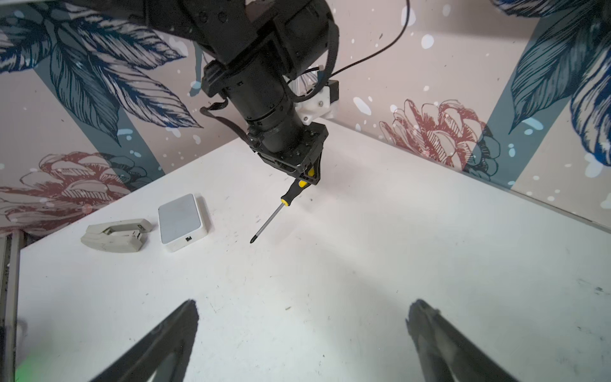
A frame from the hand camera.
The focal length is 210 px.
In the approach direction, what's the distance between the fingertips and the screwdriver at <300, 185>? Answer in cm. ~24.5cm
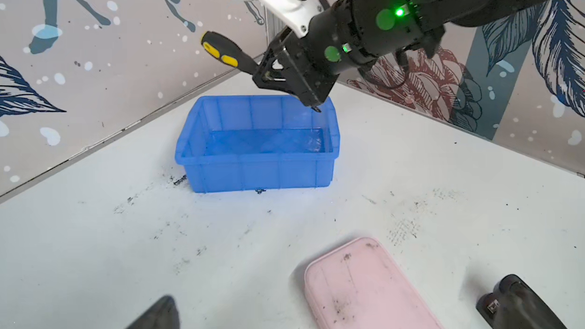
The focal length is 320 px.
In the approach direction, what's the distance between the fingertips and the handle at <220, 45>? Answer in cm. ~30.0cm
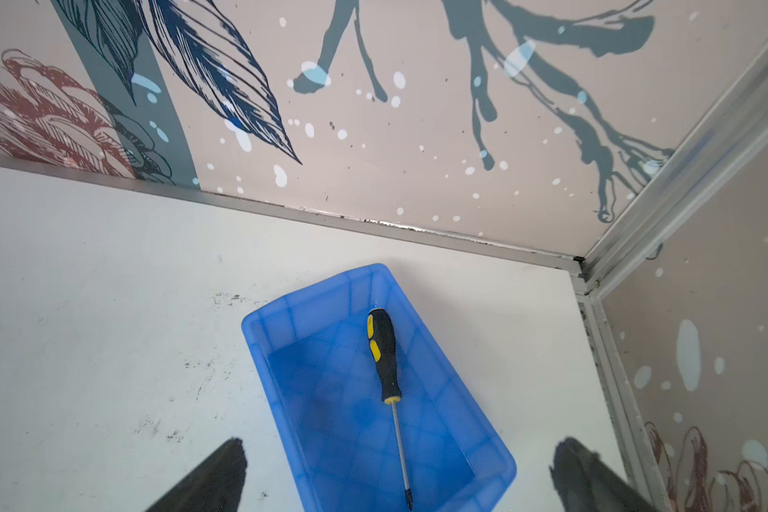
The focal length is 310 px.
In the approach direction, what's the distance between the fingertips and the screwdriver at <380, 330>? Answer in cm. ~18.0cm
